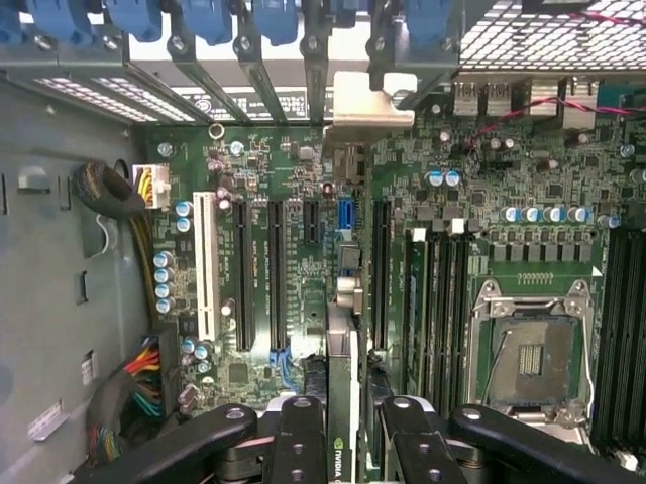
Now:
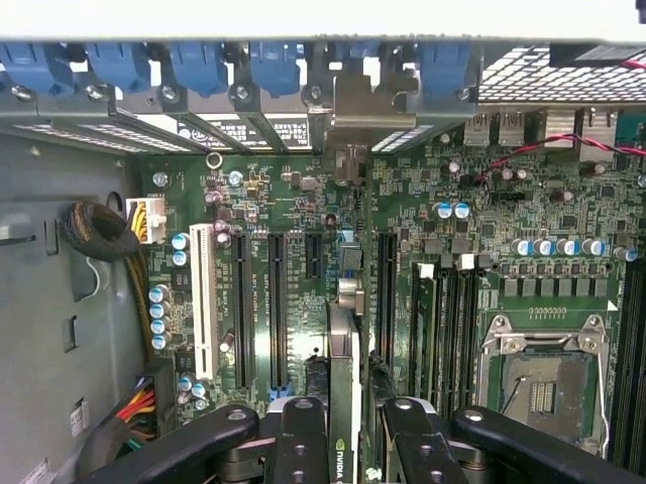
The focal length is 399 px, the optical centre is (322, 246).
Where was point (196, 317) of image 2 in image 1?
[199, 280]
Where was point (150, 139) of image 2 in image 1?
[158, 102]
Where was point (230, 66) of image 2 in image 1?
[234, 18]
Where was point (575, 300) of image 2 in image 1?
[561, 266]
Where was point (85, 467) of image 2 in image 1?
[95, 414]
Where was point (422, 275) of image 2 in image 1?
[415, 239]
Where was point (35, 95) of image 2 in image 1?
[56, 44]
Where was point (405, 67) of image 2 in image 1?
[393, 20]
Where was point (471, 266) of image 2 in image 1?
[462, 230]
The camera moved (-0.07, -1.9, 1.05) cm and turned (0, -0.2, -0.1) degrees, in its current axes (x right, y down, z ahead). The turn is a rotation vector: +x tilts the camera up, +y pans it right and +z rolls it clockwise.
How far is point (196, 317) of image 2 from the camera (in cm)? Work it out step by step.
Match in image 1: (199, 280)
Lens distortion: small
Corrected for the turn = (199, 280) rotated by (0, 0.2, 0.1) degrees = (200, 280)
Disparity in y = 280 − 317 = -37 px
Pixels from centre = 280 − 246 = 34 px
Depth = (focal length × move down − pixels from centre × move ahead) ÷ disparity = (399 × (-1.9) − 34 × 1.05) ÷ (-37) = (-758.1 − 35.7) ÷ (-37) = -793.8 ÷ (-37) = 21.5 cm
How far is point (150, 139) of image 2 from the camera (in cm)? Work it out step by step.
Match in image 1: (158, 102)
Lens distortion: small
Corrected for the turn = (158, 102) rotated by (0, 0.2, 0.1) degrees = (160, 102)
Disparity in y = 102 − 139 = -37 px
Pixels from centre = 102 − 246 = -144 px
Depth = (focal length × move down − pixels from centre × move ahead) ÷ disparity = (399 × (-1.9) − (-144) × 1.05) ÷ (-37) = (-758.1 − (-151.2)) ÷ (-37) = -606.9 ÷ (-37) = 16.4 cm
